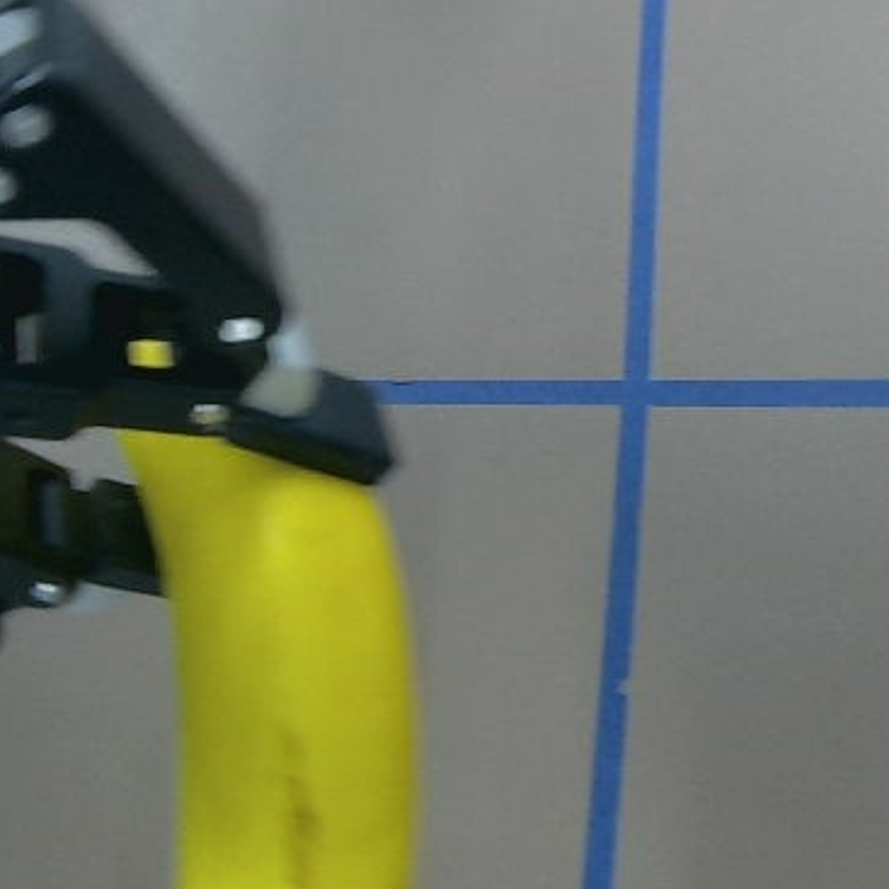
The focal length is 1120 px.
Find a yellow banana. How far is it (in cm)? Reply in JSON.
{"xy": [277, 551], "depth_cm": 22.1}
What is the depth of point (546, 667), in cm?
38.6
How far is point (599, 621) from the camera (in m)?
0.385
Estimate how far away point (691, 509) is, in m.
0.388
